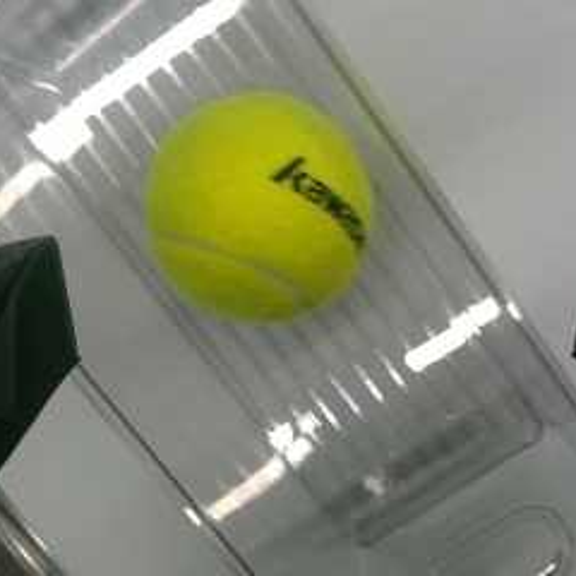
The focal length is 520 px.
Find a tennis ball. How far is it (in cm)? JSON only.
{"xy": [258, 183], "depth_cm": 12.2}
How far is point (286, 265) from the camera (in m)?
0.13
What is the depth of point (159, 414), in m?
0.21
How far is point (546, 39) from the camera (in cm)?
17.8
